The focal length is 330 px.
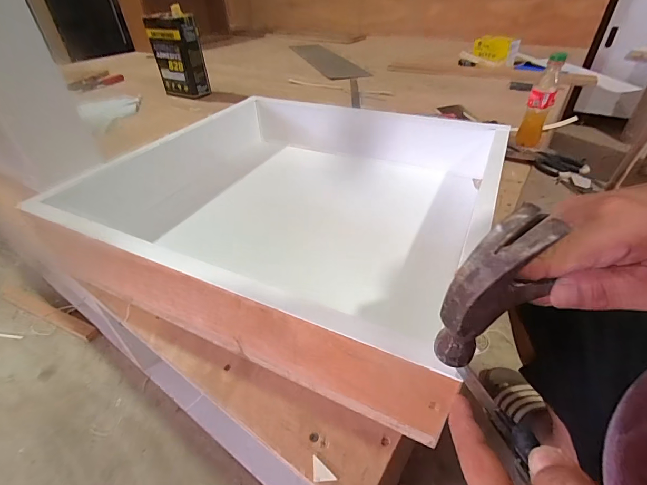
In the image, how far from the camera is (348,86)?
116.4 centimetres

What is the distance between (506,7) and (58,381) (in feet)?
6.985

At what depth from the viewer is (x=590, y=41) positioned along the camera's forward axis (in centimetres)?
157.6

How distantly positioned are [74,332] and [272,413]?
818 millimetres

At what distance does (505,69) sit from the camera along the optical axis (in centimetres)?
121.9

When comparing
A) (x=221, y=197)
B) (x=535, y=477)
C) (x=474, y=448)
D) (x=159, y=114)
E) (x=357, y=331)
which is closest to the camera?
(x=535, y=477)

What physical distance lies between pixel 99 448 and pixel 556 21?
2249mm

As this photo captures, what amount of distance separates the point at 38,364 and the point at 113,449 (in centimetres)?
33.1

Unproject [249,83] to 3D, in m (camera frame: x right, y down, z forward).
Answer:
(-0.291, -0.625, 1.306)

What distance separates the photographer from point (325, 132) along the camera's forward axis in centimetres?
70.5

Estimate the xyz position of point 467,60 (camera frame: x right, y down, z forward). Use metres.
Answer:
(0.549, -0.695, 1.269)

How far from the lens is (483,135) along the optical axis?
22.46 inches

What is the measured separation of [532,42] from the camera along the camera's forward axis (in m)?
1.597

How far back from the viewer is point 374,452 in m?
0.296

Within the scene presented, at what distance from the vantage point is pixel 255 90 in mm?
1298

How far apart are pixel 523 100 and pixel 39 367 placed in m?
1.536

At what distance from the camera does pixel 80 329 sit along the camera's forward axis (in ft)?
2.880

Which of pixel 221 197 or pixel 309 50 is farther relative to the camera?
pixel 309 50

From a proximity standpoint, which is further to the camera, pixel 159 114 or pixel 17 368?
pixel 159 114

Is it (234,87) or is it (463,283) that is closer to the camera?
(463,283)

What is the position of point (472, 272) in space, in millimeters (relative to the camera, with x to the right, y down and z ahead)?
(78, 16, 174)

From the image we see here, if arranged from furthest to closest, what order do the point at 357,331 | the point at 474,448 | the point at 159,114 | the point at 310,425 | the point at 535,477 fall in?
1. the point at 159,114
2. the point at 310,425
3. the point at 357,331
4. the point at 474,448
5. the point at 535,477

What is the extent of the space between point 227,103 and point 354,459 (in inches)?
44.08
